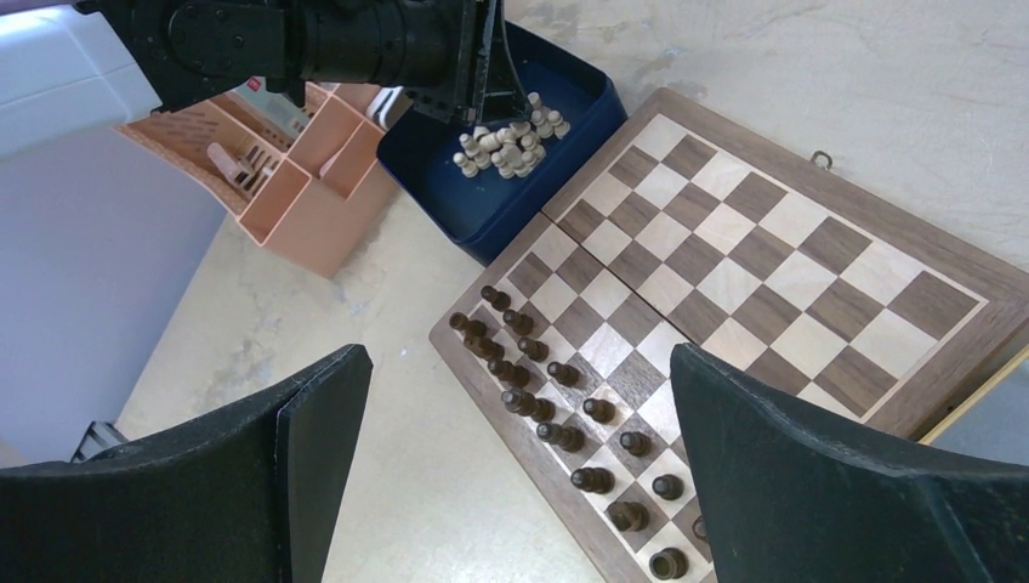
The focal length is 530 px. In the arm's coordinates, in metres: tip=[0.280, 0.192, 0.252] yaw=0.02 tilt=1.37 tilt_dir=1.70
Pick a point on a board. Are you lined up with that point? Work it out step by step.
Board: at (766, 266)
Going straight down, the gripper lands at: (689, 460)
Offset right in the image ≈ 0.066 m
Offset up in the image ≈ 0.116 m
Image right, in the arm's axes = (cos(yaw), sin(yaw)) = (cos(0.02), sin(0.02)) = (1.000, 0.020)
Image up, in the arm's axes = (-sin(yaw), cos(yaw)) = (-0.020, 1.000)
Move = offset right · image right + offset up · image up = 0.066 · (1.000, 0.020) + 0.116 · (-0.020, 1.000) = (0.064, 0.117) m
New position = tip + move = (0.280, 0.192) + (0.064, 0.117) = (0.344, 0.309) m
Distance to move = √(0.064² + 0.117²) = 0.133 m
Lined up (within 0.02 m)? 0.133 ≥ 0.02, so no
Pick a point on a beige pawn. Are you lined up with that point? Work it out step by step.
Beige pawn: at (555, 118)
Going straight down, the gripper lands at: (689, 460)
Offset right in the image ≈ -0.074 m
Offset up in the image ≈ 0.299 m
Image right, in the arm's axes = (cos(yaw), sin(yaw)) = (cos(0.02), sin(0.02)) = (1.000, 0.020)
Image up, in the arm's axes = (-sin(yaw), cos(yaw)) = (-0.020, 1.000)
Move = offset right · image right + offset up · image up = -0.074 · (1.000, 0.020) + 0.299 · (-0.020, 1.000) = (-0.080, 0.298) m
New position = tip + move = (0.280, 0.192) + (-0.080, 0.298) = (0.200, 0.490) m
Distance to move = √((-0.080)² + 0.298²) = 0.309 m
Lined up (within 0.02 m)? 0.309 ≥ 0.02, so no
